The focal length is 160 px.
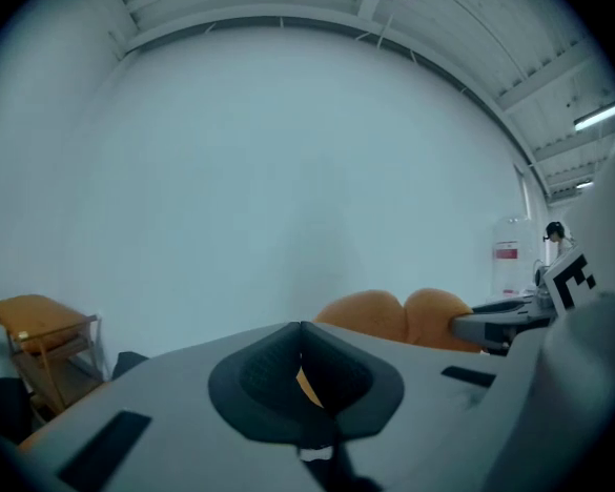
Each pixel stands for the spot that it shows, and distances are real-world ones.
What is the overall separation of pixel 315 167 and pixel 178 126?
0.604 m

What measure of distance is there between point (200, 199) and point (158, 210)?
0.567 ft

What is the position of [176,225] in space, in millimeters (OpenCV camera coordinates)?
(-438, -68, 436)

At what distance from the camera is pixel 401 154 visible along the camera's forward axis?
0.606m

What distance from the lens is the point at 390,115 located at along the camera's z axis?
0.617 meters

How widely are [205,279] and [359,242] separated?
0.525m

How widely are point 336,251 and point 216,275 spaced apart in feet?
1.311

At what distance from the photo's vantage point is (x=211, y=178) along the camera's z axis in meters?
0.466

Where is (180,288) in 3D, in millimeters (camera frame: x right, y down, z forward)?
(-417, 142, 429)

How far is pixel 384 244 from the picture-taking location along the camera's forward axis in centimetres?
56.1

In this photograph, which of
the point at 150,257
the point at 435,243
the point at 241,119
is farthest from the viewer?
the point at 435,243

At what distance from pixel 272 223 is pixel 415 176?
656 millimetres

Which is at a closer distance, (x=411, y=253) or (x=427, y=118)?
(x=411, y=253)

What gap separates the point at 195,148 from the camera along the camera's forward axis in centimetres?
45.7

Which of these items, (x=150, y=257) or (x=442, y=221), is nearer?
(x=150, y=257)

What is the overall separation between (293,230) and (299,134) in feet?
1.233

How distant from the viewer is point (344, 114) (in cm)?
57.0

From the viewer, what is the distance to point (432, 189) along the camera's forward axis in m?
0.627

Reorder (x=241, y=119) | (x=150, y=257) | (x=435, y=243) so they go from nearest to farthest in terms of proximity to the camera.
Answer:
(x=150, y=257) < (x=241, y=119) < (x=435, y=243)

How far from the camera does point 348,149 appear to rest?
1.836ft

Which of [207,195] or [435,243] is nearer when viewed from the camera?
[207,195]

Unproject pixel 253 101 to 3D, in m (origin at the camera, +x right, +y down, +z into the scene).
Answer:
(-0.216, -0.605, 0.506)

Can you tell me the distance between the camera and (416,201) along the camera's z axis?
0.602 m
